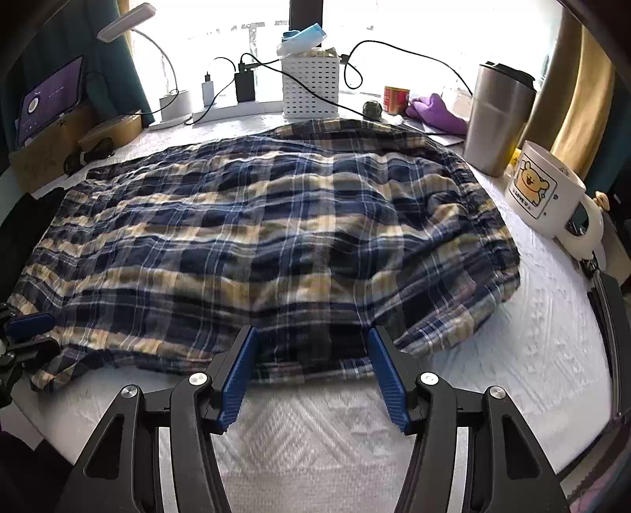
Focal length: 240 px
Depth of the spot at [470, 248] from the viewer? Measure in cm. That's 12.5 cm.
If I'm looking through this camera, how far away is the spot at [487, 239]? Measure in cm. Estimated at 12.5 cm.
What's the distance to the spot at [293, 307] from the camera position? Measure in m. Around 0.118 m.
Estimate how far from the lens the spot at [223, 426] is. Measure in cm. About 6.1 cm from the camera.
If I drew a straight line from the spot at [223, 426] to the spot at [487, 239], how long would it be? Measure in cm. Just about 16.8 cm.
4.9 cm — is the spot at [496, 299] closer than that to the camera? No.
